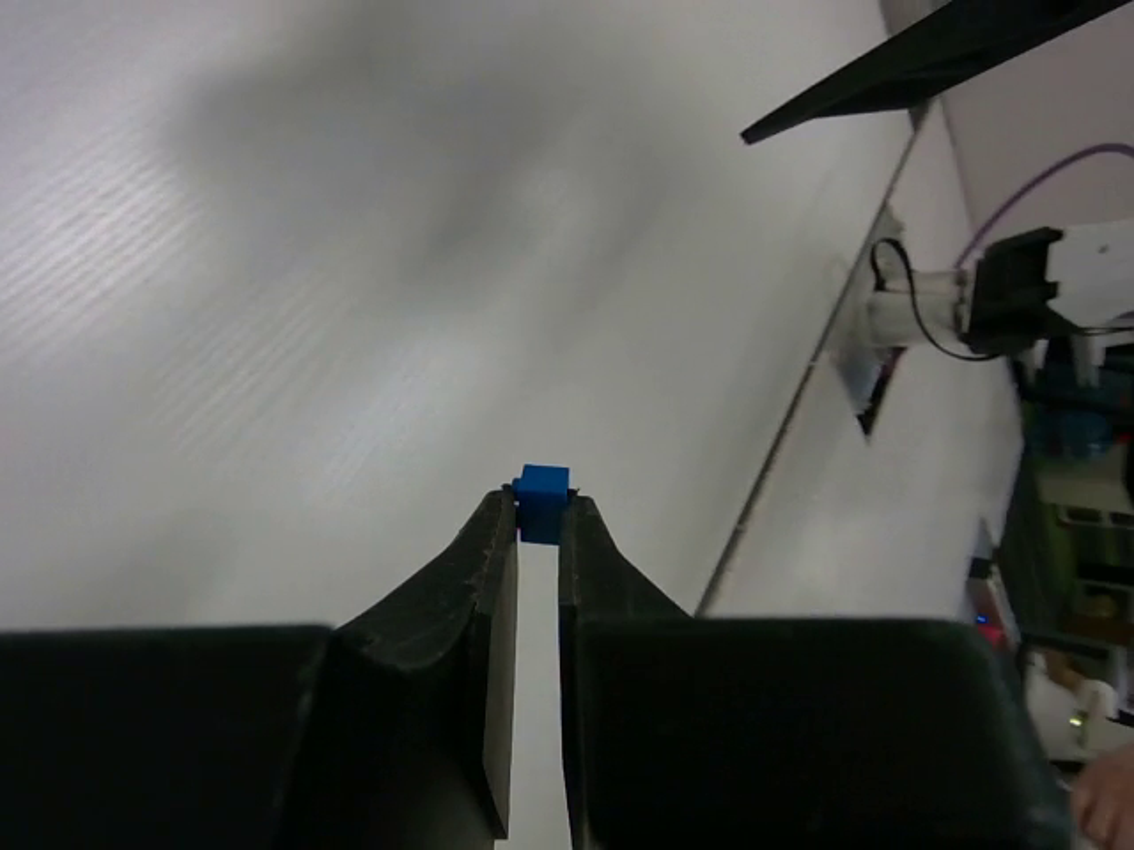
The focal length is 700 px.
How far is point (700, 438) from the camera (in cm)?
46.5
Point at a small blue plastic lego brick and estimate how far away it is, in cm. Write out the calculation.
Location: (541, 491)
Opposite edges: (536, 542), (543, 466)
Apparent span = √((543 - 536)² + (542 - 466)²) = 76 px
Actual span ≈ 1.6 cm
Distance from the camera = focal length × actual span / apparent span = 700 × 1.6 / 76 = 14.7 cm
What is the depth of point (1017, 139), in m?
0.760
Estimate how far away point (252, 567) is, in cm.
25.8
